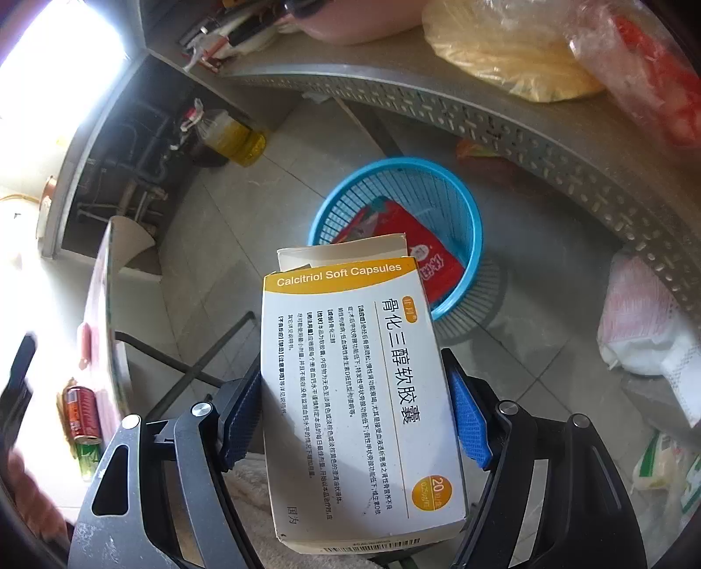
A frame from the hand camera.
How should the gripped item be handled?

Grip gently to avoid crushing it

Need depth of the surface at column 257, row 392 from the camera. (Unit: inches) Leave out the unit.

3.6

Tell me how far into the scene the surface at column 249, row 89 sits, measured from the camera. (Unit: inches) Leave out the unit.

28.2

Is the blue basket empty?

No, there is a red package in it.

Give the depth of the medicine box near column 350, row 394 relative to the camera. (Unit: inches) Leave out the unit.

3.5

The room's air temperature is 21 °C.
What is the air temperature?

21 °C

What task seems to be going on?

Dropping a box into a basket

